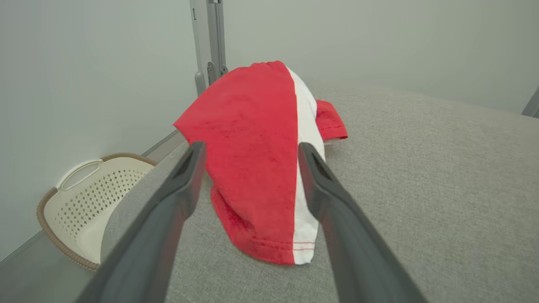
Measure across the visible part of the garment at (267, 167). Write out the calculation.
Real span ≈ 16.5 cm
Endpoints: (210, 196), (346, 129)
Span in the image = √((346 - 210)² + (196 - 129)²) = 152 px
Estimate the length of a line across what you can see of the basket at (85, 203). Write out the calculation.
Real span ≈ 25.1 cm
Endpoints: (60, 249), (114, 154)
Span in the image = √((114 - 60)² + (249 - 154)²) = 109 px
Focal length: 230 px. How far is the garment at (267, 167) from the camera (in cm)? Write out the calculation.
Depth = focal length × real span / span in the image = 230 × 16.5 / 152 = 25.0 cm
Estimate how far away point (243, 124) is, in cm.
24.3
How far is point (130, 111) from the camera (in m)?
0.657
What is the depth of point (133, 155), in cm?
62.2
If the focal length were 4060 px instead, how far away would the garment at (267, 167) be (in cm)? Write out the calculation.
Depth = focal length × real span / span in the image = 4060 × 16.5 / 152 = 440.7 cm
